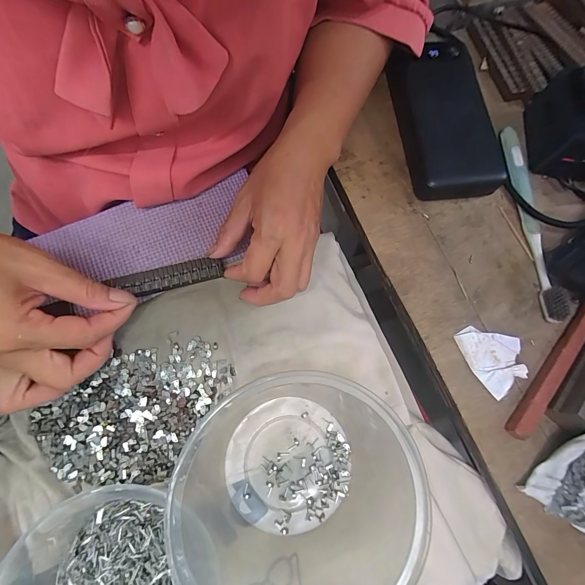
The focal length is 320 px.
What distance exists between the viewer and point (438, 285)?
10.41 inches

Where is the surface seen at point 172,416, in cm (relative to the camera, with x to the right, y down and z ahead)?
(-9.0, 9.3, 24.0)

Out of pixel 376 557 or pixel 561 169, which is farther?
pixel 561 169

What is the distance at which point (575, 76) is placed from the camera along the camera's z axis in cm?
26.6

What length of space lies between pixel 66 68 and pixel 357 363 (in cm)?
27.7

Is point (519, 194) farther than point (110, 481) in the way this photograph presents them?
Yes

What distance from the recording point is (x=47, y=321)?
197mm

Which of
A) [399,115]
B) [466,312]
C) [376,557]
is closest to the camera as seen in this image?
[376,557]

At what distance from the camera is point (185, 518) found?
0.226m

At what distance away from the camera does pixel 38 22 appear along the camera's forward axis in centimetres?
17.9

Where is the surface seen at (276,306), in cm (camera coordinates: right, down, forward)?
(-1.3, 1.2, 27.6)

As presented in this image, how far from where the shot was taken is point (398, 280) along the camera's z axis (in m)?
0.263

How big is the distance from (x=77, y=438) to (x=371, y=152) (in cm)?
33.0

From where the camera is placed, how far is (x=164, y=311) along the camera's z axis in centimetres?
26.6

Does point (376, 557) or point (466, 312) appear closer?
point (376, 557)

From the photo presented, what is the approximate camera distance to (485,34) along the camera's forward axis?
32.8cm

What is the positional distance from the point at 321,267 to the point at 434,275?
0.094 meters

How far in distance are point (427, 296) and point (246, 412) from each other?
0.173 metres

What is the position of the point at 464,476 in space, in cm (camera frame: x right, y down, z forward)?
(13.4, 14.3, 24.9)

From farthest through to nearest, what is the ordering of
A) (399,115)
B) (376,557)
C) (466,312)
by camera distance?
1. (399,115)
2. (466,312)
3. (376,557)

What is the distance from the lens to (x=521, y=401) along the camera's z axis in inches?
9.51

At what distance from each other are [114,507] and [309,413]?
15.0 cm

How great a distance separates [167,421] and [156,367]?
43 millimetres
